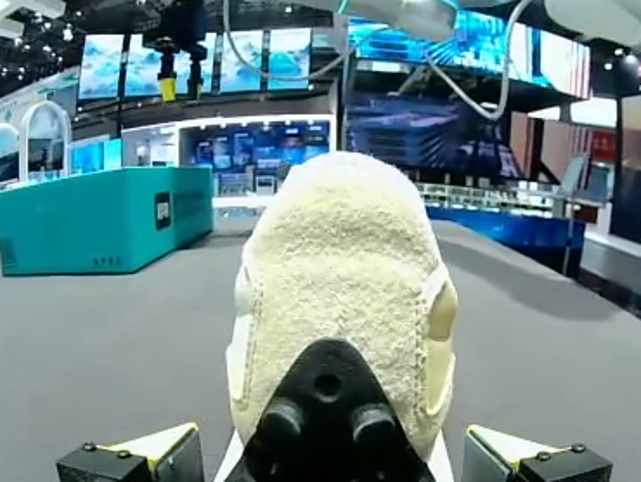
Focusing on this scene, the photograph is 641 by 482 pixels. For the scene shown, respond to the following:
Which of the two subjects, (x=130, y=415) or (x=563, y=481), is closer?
(x=563, y=481)

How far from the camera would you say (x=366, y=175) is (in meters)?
0.083

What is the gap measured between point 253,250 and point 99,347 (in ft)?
0.746

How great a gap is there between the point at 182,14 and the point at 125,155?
5394mm

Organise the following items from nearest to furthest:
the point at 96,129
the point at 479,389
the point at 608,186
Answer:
the point at 479,389 < the point at 608,186 < the point at 96,129

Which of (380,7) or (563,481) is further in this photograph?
(380,7)

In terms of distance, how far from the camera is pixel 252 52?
4.933m

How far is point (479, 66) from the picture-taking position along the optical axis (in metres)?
2.189

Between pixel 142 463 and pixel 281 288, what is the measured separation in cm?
5.2

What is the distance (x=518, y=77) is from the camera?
2309 mm

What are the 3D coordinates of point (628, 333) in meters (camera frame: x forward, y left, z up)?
(0.252, -0.294, -0.076)

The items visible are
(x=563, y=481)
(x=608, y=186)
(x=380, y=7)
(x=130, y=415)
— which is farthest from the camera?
(x=608, y=186)

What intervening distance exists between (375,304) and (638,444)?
182 mm

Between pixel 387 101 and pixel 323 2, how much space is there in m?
1.942

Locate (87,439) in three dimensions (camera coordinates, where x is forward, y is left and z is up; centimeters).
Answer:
(13.9, 12.2, -9.3)

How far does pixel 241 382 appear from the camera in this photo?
92 mm

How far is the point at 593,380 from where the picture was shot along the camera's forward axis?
185mm

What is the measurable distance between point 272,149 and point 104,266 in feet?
17.154

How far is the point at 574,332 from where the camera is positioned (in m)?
0.262

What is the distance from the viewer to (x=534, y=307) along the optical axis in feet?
1.072

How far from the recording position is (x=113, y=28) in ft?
13.758

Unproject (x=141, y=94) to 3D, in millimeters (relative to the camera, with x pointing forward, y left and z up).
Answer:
(4843, 2741, 2329)

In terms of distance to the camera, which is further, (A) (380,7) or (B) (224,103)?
(B) (224,103)
